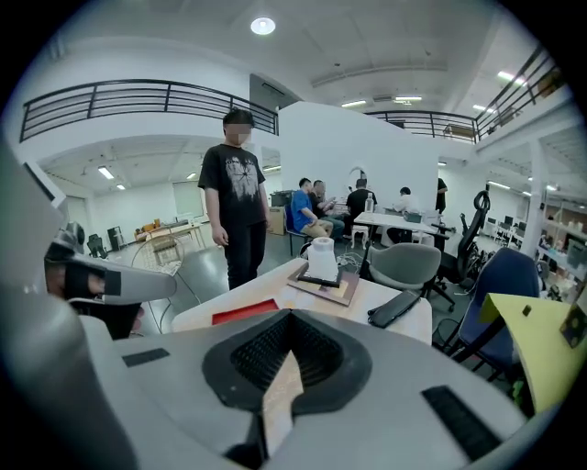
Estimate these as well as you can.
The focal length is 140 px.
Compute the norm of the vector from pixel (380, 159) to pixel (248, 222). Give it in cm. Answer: roughly 301 cm
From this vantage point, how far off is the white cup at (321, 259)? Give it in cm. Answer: roughly 45 cm
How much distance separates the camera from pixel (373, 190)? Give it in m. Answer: roughly 2.65 m
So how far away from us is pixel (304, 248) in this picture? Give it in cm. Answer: roughly 161 cm
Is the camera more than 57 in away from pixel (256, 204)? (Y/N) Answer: N
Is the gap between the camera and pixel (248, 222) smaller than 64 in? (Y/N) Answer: Y
